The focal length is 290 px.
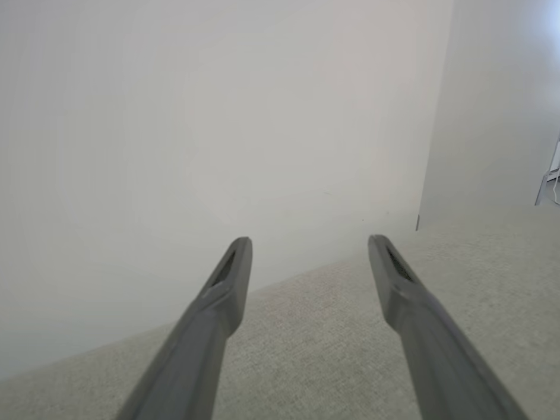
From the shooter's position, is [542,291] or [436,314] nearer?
[436,314]

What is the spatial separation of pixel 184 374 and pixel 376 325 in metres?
0.174

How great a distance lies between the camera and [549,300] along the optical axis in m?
0.209

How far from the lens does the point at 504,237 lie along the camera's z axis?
318 millimetres

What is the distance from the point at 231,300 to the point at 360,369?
129 millimetres

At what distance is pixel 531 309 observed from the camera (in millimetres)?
202

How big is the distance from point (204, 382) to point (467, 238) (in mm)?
346

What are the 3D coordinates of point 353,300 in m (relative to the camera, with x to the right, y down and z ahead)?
(0.059, 0.073, 0.235)

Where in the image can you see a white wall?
[171,113]

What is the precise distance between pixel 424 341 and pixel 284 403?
125 mm

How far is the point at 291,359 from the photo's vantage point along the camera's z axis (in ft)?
0.619

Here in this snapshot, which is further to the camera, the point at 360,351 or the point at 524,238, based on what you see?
the point at 524,238

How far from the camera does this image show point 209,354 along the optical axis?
0.072m

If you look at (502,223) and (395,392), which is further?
(502,223)

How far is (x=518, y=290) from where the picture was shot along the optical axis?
224mm

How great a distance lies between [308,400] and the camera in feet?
0.526

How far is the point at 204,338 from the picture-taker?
0.239 feet

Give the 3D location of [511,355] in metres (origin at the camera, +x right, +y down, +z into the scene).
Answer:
(0.143, 0.091, 0.168)
